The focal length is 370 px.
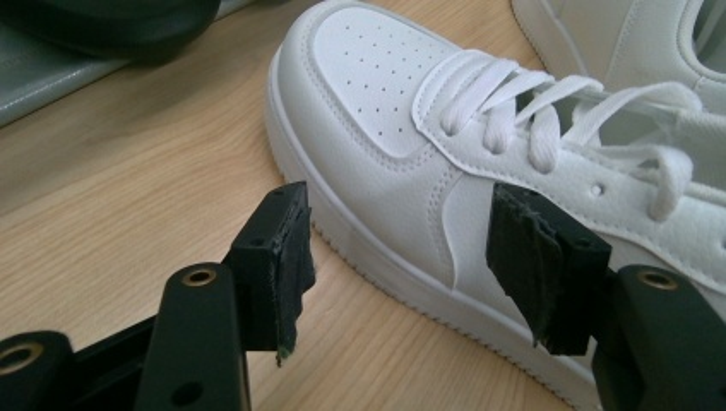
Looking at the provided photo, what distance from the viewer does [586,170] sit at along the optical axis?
0.367 feet

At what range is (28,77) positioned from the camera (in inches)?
6.54

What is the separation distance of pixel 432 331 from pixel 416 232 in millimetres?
55

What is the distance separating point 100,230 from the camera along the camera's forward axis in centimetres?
15.2

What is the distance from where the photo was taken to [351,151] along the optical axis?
0.141 m

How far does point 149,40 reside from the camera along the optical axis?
0.538 feet

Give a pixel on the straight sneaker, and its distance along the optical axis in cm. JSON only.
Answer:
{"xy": [411, 144], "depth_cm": 13.4}

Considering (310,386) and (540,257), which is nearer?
(540,257)

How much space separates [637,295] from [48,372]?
92 mm

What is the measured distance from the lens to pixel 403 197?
13.6cm

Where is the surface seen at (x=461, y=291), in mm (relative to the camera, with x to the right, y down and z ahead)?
(37, 33, 141)

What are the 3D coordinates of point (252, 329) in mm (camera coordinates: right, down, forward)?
(-23, 25, 76)

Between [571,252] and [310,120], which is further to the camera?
[310,120]

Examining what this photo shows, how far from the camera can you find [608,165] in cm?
11.0

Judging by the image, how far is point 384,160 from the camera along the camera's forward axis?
0.136 metres

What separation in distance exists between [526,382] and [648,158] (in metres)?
0.110

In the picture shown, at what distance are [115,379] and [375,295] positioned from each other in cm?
11.5

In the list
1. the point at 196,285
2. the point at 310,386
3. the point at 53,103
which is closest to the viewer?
the point at 196,285
